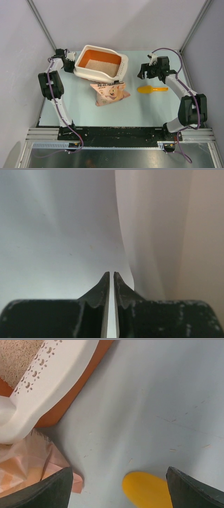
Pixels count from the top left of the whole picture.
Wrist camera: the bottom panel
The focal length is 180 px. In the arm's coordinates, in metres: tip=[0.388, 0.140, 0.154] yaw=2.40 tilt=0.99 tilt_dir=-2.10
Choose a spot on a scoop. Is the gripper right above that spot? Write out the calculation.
Scoop: pixel (149, 498)
Where the gripper would land: (148, 466)
Gap right in the image ≈ 0.003 m
Gap up in the image ≈ -0.043 m
Image right, in the arm's axes = (cos(yaw), sin(yaw)) = (cos(2.40), sin(2.40)) = (-0.737, 0.675)
Image up, in the arm's axes = (-sin(yaw), cos(yaw)) = (-0.675, -0.737)
Move = gap right × image right + gap up × image up = 0.003 × (-0.737, 0.675) + (-0.043) × (-0.675, -0.737) = (0.027, 0.034) m
Target = tip + move = (0.388, 0.140) + (0.027, 0.034) = (0.415, 0.174) m
Distance to move = √(0.027² + 0.034²) = 0.043 m
Lined up (within 0.02 m)? 0.043 ≥ 0.02, so no
